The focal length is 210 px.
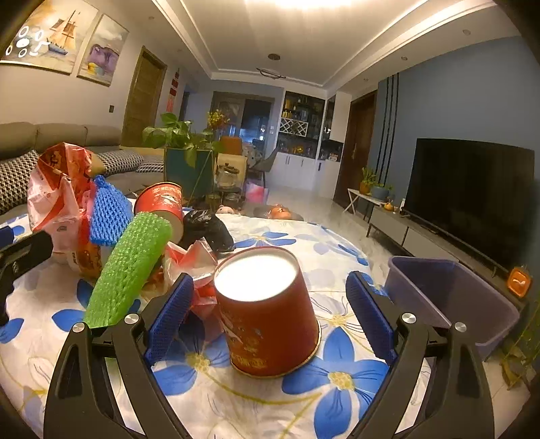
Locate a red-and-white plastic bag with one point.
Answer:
[57, 192]

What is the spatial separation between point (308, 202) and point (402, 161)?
1.751m

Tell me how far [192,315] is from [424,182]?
2155 mm

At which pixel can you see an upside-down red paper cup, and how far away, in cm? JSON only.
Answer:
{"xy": [266, 311], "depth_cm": 9.6}

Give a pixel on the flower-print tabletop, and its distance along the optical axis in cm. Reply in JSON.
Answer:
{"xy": [338, 388], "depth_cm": 10.6}

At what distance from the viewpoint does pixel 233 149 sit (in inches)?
114.99

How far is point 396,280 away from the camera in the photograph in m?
0.247

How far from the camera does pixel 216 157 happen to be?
641 mm

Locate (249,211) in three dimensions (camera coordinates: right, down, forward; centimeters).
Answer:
(-9.0, -4.2, 90.8)

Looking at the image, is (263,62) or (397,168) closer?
(397,168)

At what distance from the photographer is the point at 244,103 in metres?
4.356

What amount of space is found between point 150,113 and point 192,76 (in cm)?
182.2

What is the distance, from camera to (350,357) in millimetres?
132

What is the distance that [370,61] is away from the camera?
214.2cm

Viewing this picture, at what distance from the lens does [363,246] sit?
6.324 feet

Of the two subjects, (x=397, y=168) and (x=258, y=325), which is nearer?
(x=258, y=325)

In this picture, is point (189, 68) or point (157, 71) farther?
point (189, 68)

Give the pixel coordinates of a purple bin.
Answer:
(449, 297)

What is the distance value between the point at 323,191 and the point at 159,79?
12.904ft

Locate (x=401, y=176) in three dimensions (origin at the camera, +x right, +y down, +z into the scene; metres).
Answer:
(1.618, -0.558, 2.164)

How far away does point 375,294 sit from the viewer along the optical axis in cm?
8.4
